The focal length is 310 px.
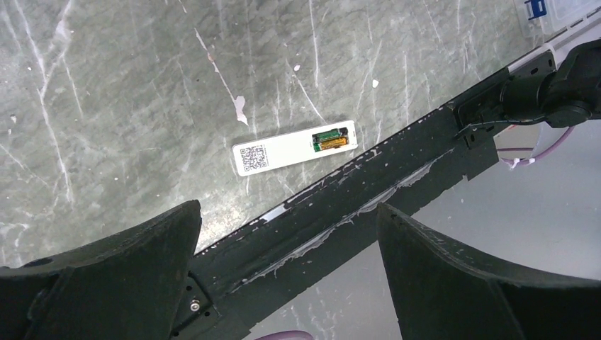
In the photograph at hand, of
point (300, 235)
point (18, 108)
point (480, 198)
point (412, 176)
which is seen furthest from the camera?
point (480, 198)

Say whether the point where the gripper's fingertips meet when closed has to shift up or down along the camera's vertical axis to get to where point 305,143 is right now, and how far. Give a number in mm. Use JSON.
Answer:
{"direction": "up", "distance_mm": 50}

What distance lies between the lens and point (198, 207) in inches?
5.83

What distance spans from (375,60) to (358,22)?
5.1 centimetres

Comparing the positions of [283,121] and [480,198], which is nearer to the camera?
[283,121]

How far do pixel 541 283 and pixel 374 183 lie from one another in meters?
0.370

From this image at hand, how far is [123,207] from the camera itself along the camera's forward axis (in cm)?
32.5

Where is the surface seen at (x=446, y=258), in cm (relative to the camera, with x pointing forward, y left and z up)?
(8.0, -3.9, -2.3)

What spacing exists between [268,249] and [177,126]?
0.181 meters

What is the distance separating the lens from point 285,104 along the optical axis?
36.4 cm

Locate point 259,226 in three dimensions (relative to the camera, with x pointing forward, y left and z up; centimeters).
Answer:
(37.3, 4.9, -6.6)

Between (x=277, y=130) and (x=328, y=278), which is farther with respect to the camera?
(x=328, y=278)

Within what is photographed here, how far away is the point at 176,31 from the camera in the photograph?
1.044ft

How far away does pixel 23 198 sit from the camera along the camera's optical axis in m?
0.297

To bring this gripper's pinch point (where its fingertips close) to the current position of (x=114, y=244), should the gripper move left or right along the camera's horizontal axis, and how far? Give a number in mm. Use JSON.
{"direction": "left", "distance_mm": 49}

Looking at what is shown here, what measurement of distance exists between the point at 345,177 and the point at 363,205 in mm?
47

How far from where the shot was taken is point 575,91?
1.099 ft

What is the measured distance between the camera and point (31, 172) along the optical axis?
0.297m

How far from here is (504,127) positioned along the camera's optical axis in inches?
18.12

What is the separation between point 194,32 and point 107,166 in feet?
0.549

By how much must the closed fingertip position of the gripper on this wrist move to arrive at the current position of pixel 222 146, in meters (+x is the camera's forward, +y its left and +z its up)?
(0.199, 0.081, 0.046)

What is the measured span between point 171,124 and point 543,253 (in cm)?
63.8

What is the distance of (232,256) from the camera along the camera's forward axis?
36.8cm

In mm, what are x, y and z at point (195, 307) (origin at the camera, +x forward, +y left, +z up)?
(356, 122, -159)

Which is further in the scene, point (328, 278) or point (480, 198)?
point (480, 198)

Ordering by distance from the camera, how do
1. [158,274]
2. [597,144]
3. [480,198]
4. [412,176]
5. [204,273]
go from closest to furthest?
[158,274] → [204,273] → [412,176] → [480,198] → [597,144]

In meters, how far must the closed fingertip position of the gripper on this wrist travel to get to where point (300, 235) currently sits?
0.250
